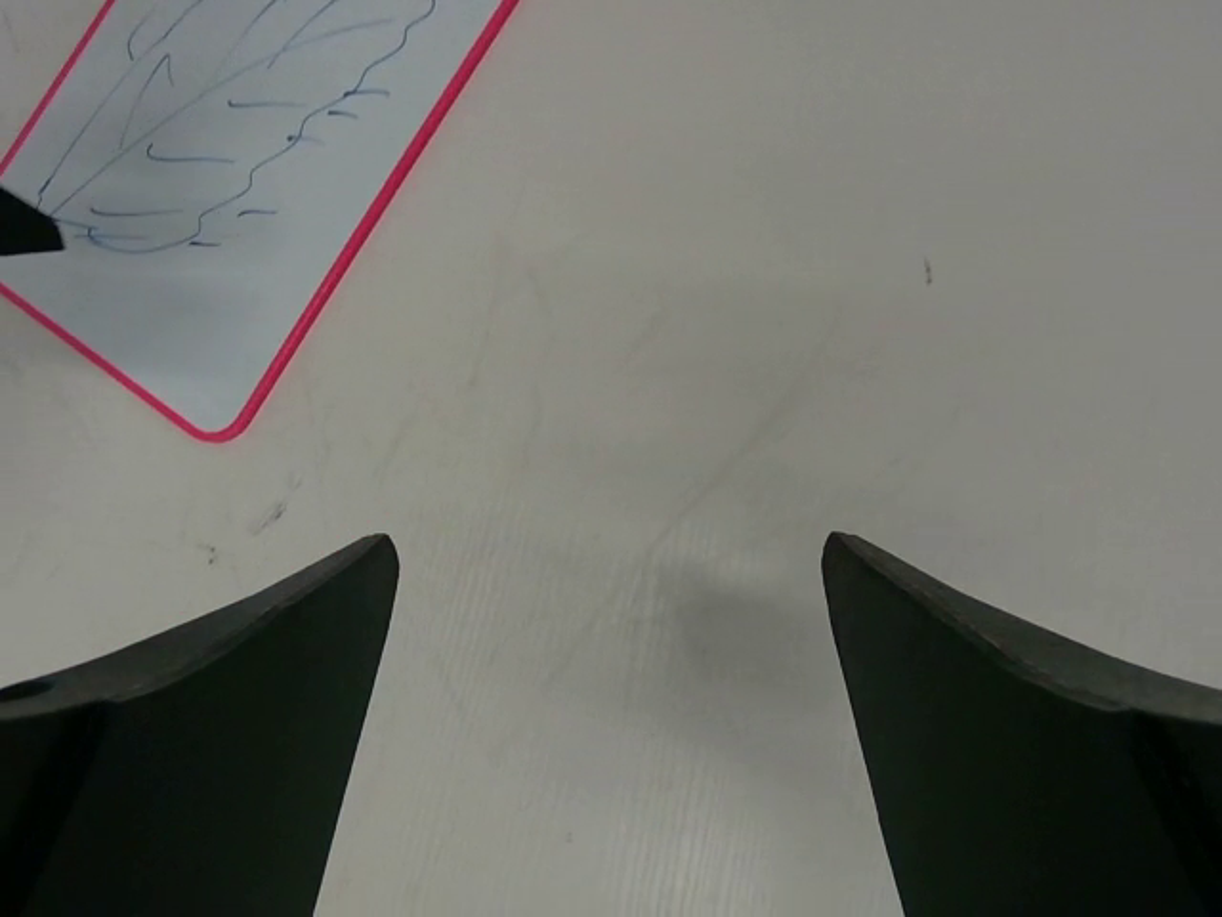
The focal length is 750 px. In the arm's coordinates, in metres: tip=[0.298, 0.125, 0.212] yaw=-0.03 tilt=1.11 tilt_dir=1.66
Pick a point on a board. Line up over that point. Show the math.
Board: pixel (218, 148)
Going straight down, the gripper lands at: (715, 595)
Offset right in the image ~ -0.297 m
Offset up in the image ~ 0.276 m
Image right, in the arm's axes = (cos(yaw), sin(yaw)) = (cos(-0.03), sin(-0.03)) = (1.000, -0.030)
Image up, in the arm's axes = (-sin(yaw), cos(yaw)) = (0.030, 1.000)
Move = offset right * image right + offset up * image up = -0.297 * (1.000, -0.030) + 0.276 * (0.030, 1.000) = (-0.289, 0.285) m
Target = tip + move = (0.298, 0.125) + (-0.289, 0.285) = (0.009, 0.410) m
Length of the move = sqrt((-0.289)**2 + 0.285**2) = 0.406 m
Lined up already (within 0.02 m)? 0.406 >= 0.02, so no
